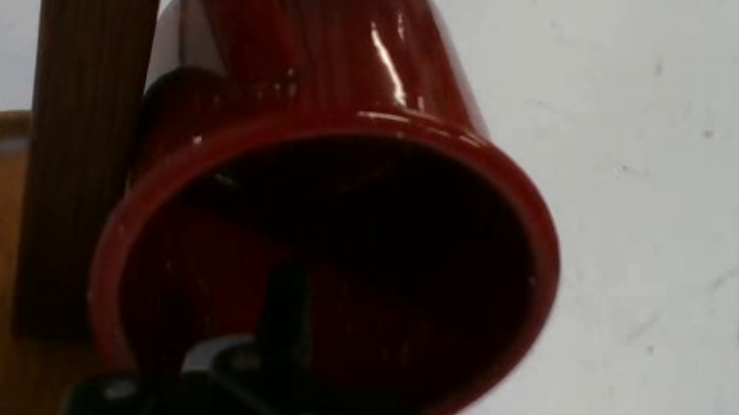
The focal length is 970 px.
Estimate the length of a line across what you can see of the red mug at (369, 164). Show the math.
Real size ≈ 8.9 cm
Opposite edges: (143, 108), (546, 209)
Size in pixels = √((546 - 143)² + (209 - 108)²) = 415 px
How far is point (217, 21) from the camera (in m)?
0.19
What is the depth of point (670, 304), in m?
0.36
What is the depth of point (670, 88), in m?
0.48
